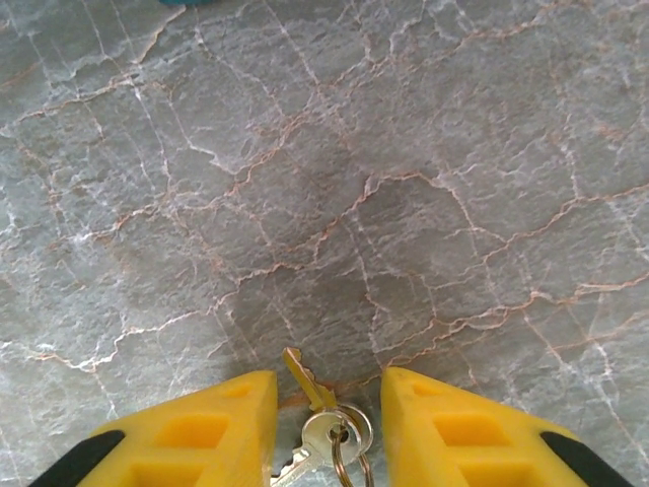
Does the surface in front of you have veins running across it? Yes, it has white and brownish veins.
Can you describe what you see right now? I'm looking at a grey, stone-look surface crossed by white and rusty-brown veins. At the bottom, a few keys on metal rings sit between my two yellow gripper fingers. A bit of something teal is just visible at the top edge.
Checking: how far is the point at (204,129) from my camera right now in centimetres? Number only. 9.0
How far back from the lens is the point at (363,320) in centimetres? Number only. 9.2
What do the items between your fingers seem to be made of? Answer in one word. Metal
What depth does the camera see the point at (149,291) at in centimetres? Number only. 9.5
What distance separates the keys at (327,434) from the camera in centimetres? Number only. 9.4
